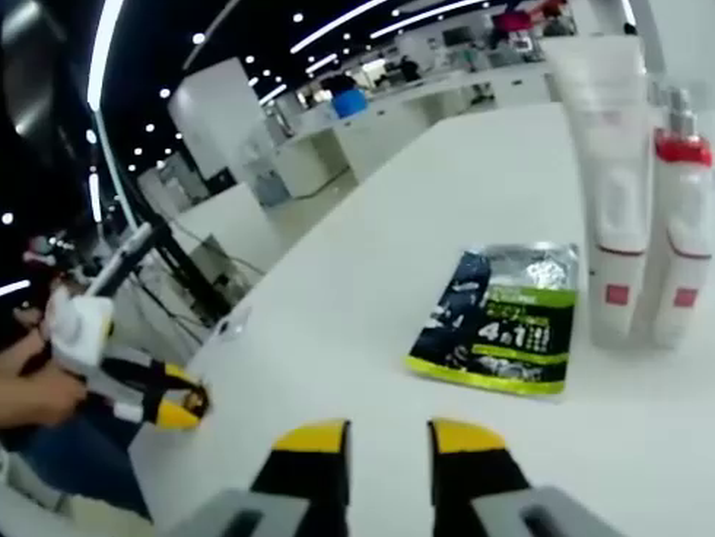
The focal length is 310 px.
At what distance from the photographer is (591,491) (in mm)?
90

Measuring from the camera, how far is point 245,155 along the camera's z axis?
13.120 feet

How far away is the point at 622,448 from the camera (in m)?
0.097

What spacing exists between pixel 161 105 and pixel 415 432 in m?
5.695

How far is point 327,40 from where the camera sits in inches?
186.35

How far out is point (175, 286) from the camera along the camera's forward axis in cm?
158.7

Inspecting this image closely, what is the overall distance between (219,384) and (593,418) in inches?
14.08

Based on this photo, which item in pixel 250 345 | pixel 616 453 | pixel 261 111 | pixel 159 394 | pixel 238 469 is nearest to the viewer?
pixel 616 453

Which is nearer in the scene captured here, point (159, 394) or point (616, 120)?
point (616, 120)

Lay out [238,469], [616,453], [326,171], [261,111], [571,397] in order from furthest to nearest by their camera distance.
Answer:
[261,111], [326,171], [238,469], [571,397], [616,453]

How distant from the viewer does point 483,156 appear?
0.502 m

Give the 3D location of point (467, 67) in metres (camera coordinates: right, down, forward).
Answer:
(1.796, -3.548, 4.236)

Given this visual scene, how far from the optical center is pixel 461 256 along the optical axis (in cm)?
29.8

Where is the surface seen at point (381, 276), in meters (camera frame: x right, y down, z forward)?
(0.026, 0.009, 0.337)

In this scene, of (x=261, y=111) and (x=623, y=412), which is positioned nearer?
(x=623, y=412)

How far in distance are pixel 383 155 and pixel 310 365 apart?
106.24 inches

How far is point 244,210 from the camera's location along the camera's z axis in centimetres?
190.3

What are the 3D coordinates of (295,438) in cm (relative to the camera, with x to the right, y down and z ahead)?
(-2.2, 5.5, 8.8)

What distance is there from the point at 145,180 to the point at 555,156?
5707 millimetres

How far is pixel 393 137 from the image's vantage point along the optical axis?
8.286 ft

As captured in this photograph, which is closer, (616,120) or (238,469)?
(616,120)

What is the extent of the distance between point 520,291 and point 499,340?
0.053 m

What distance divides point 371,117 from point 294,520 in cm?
281.1
